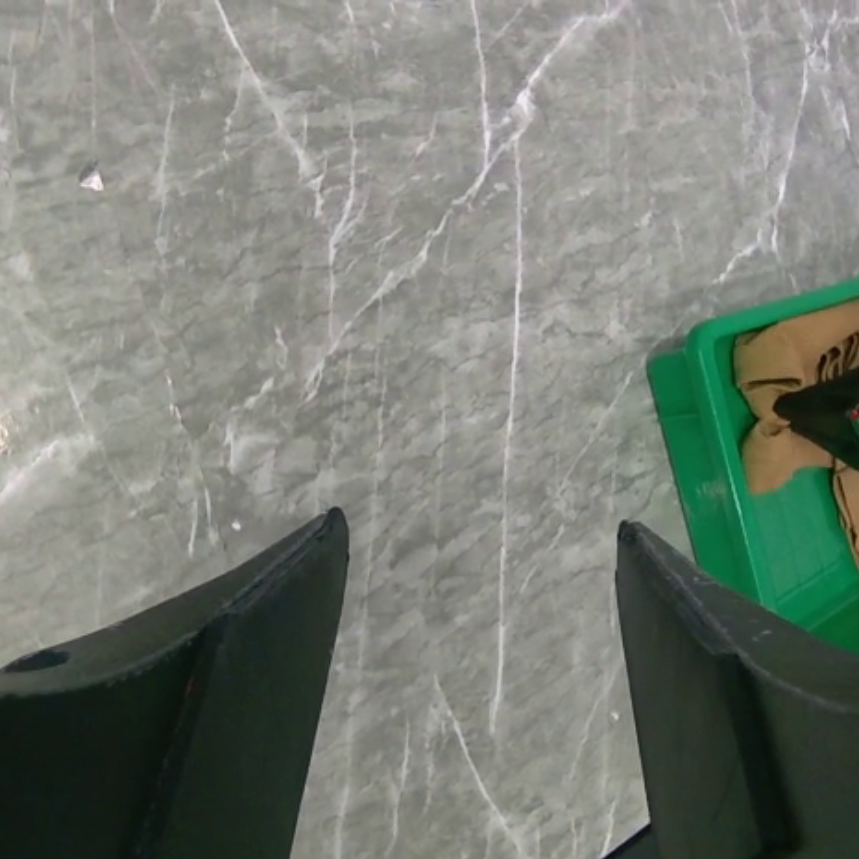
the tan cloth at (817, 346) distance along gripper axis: 27.0 centimeters
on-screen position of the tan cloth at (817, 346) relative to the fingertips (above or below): above
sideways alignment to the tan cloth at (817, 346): 20.2 centimeters to the right
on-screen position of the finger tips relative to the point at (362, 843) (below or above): above
